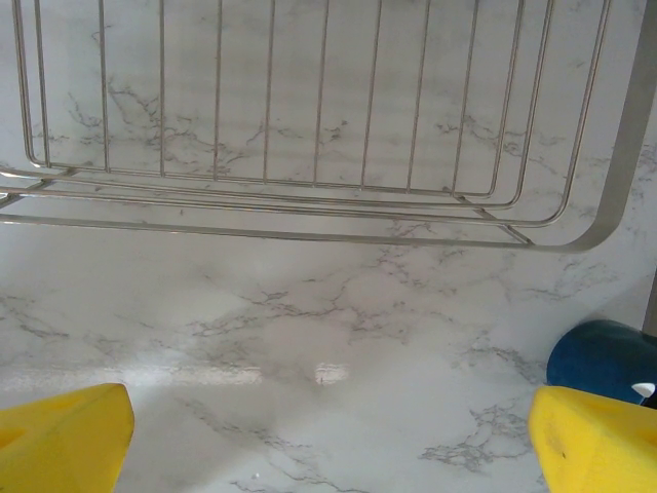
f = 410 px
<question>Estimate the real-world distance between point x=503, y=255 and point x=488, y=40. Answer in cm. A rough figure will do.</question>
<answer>Straight line: 15 cm.</answer>
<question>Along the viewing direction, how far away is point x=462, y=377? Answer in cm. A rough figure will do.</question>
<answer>Roughly 32 cm.</answer>
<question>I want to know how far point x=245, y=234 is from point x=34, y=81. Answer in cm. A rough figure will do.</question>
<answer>About 15 cm.</answer>
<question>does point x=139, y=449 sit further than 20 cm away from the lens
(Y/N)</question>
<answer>Y</answer>
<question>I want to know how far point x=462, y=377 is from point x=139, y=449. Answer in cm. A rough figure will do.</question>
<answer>About 25 cm apart.</answer>
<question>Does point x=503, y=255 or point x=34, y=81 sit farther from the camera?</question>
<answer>That's point x=503, y=255.</answer>
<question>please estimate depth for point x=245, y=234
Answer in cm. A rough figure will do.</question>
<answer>Roughly 27 cm from the viewpoint.</answer>
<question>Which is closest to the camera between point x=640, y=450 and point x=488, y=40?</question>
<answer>Point x=640, y=450, by the look of it.</answer>
